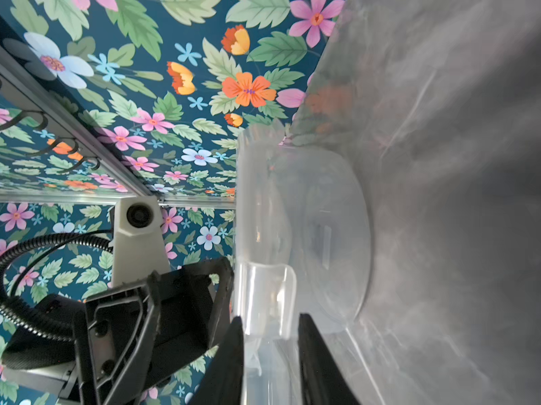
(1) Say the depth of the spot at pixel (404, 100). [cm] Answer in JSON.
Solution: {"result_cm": 12.3}
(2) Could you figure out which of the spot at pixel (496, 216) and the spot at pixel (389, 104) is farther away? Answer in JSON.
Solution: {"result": "spot at pixel (389, 104)"}
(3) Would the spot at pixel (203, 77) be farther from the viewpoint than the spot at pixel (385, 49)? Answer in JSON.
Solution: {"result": true}
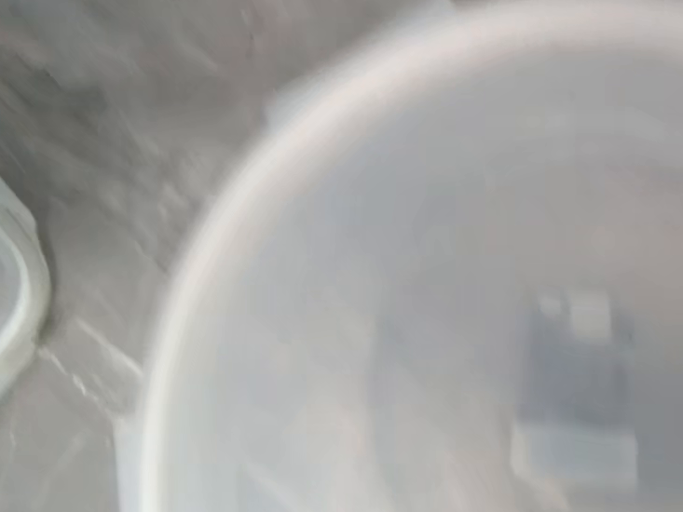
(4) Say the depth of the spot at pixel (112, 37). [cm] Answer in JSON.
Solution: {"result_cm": 25.5}
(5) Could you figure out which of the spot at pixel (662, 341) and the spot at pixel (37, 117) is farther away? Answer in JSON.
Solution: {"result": "spot at pixel (37, 117)"}
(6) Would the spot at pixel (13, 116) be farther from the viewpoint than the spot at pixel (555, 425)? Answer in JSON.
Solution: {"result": true}
